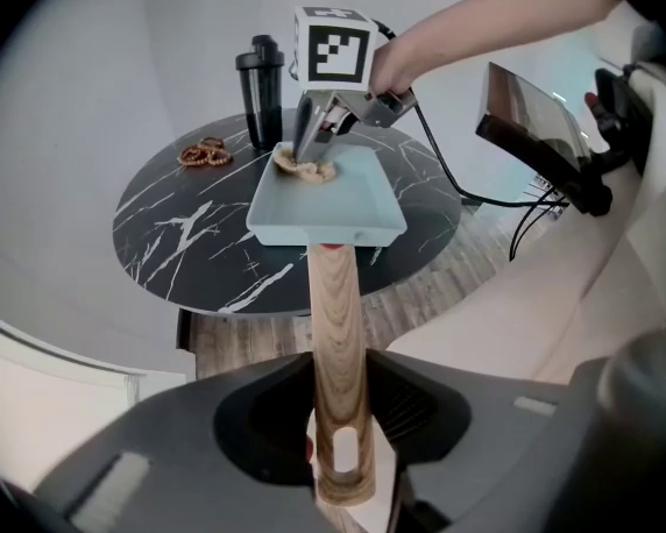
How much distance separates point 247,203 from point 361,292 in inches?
7.57

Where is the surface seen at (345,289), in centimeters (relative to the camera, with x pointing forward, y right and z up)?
(11.6, 0.8, -1.5)

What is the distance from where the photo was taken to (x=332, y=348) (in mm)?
95

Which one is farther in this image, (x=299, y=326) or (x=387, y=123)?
(x=299, y=326)

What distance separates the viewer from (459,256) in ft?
3.714

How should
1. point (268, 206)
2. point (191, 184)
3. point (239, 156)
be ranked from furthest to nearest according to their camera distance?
point (239, 156) → point (191, 184) → point (268, 206)

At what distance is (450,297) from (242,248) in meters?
1.153

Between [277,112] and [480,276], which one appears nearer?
[277,112]

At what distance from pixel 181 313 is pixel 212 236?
0.892 meters

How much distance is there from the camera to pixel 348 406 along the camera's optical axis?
7.6 centimetres

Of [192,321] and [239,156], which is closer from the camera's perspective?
[239,156]

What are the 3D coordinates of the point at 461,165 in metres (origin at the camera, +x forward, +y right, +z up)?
(1.041, 0.973, 0.770)

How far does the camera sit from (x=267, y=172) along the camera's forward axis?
20.8cm

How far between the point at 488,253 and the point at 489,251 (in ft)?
0.093

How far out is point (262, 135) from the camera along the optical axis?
292mm

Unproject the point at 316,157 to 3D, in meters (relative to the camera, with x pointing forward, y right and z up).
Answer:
(0.219, -0.024, 0.150)

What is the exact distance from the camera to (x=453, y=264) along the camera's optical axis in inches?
42.82

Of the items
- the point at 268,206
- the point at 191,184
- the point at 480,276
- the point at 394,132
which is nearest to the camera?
the point at 268,206

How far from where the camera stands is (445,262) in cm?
108.8

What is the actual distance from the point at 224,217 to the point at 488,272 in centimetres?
161.5

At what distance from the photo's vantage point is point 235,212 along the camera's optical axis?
0.691 ft

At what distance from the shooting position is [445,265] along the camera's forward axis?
1074 mm

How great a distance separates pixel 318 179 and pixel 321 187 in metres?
0.015
